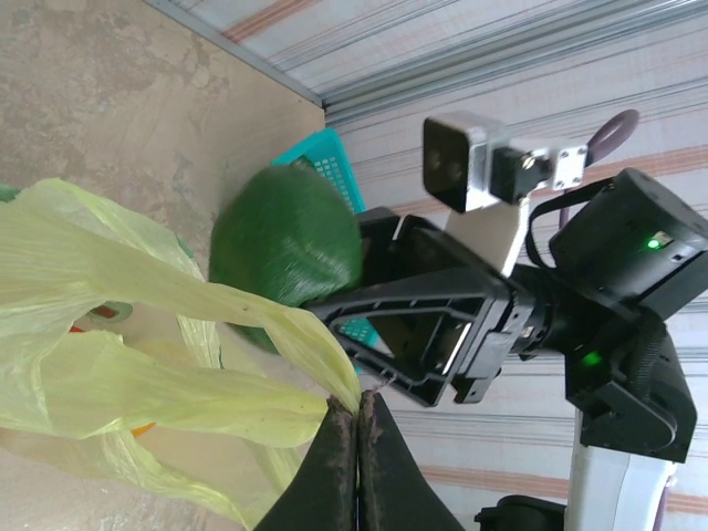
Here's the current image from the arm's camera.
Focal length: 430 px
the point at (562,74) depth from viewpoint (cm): 74.2
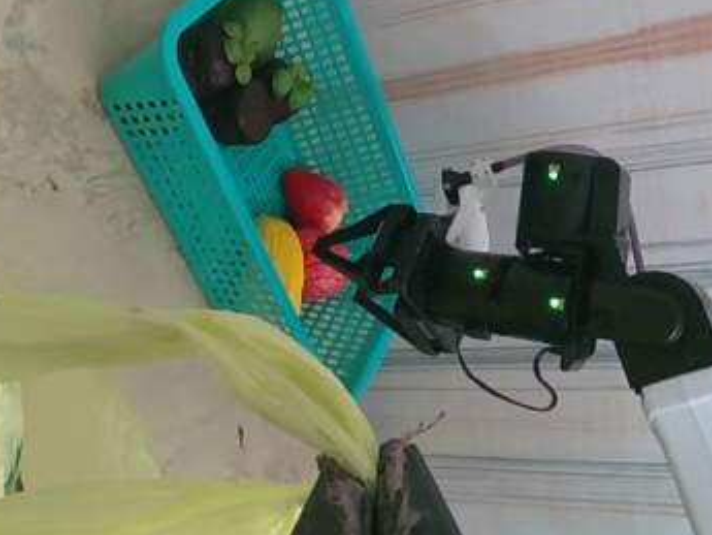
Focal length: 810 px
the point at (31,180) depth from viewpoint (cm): 53.5
